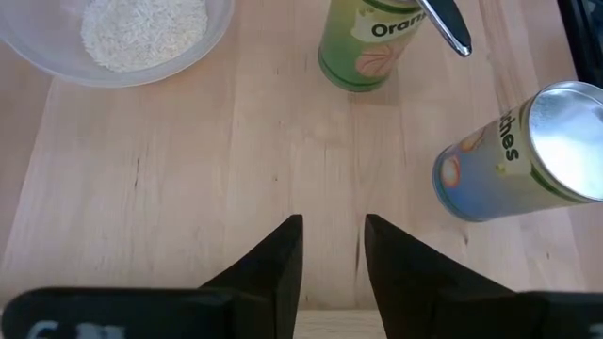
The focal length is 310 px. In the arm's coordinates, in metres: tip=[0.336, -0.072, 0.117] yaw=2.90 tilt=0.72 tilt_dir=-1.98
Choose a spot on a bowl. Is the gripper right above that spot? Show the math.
Bowl: at (40, 23)
Where the gripper would land: (295, 257)
Gap right in the image ≈ -0.187 m
Gap up in the image ≈ 0.155 m
Image right, in the arm's axes = (cos(yaw), sin(yaw)) = (cos(2.90), sin(2.90)) = (-0.971, 0.239)
Image up, in the arm's axes = (-sin(yaw), cos(yaw)) = (-0.239, -0.971)
Move = gap right × image right + gap up × image up = -0.187 × (-0.971, 0.239) + 0.155 × (-0.239, -0.971) = (0.145, -0.195) m
Target = tip + move = (0.336, -0.072) + (0.145, -0.195) = (0.481, -0.267) m
Distance to move = √(0.145² + (-0.195)²) = 0.243 m
Lined up (within 0.02 m)? 0.243 ≥ 0.02, so no
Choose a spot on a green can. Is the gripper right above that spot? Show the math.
Green can: at (371, 27)
Where the gripper would land: (295, 257)
Gap right in the image ≈ 0.038 m
Gap up in the image ≈ 0.134 m
Image right, in the arm's axes = (cos(yaw), sin(yaw)) = (cos(2.90), sin(2.90)) = (-0.971, 0.239)
Image up, in the arm's axes = (-sin(yaw), cos(yaw)) = (-0.239, -0.971)
Move = gap right × image right + gap up × image up = 0.038 × (-0.971, 0.239) + 0.134 × (-0.239, -0.971) = (-0.069, -0.121) m
Target = tip + move = (0.336, -0.072) + (-0.069, -0.121) = (0.267, -0.193) m
Distance to move = √((-0.069)² + (-0.121)²) = 0.139 m
Lined up (within 0.02 m)? 0.139 ≥ 0.02, so no
